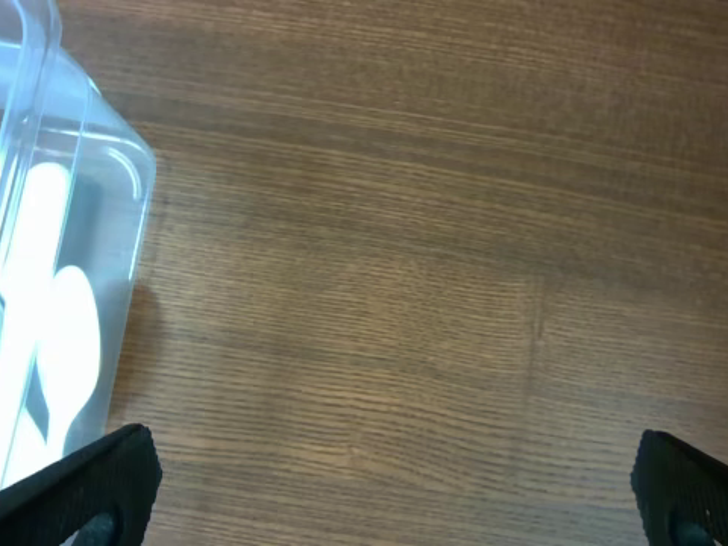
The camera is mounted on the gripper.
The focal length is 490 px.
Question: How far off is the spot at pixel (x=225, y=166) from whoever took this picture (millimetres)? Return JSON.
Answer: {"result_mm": 237}

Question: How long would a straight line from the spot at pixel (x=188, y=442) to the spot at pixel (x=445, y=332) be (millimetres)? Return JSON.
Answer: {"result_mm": 123}

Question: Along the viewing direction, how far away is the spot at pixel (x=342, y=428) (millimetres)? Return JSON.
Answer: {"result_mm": 220}

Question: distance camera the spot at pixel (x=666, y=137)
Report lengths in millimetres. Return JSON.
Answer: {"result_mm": 237}

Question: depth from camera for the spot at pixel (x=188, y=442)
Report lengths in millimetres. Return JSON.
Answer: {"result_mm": 220}

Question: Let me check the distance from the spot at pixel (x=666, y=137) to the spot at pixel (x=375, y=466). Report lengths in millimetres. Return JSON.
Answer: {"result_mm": 214}

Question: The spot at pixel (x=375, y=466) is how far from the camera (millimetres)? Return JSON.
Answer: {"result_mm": 218}

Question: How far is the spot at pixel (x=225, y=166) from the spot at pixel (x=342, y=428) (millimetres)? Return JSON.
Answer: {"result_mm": 133}

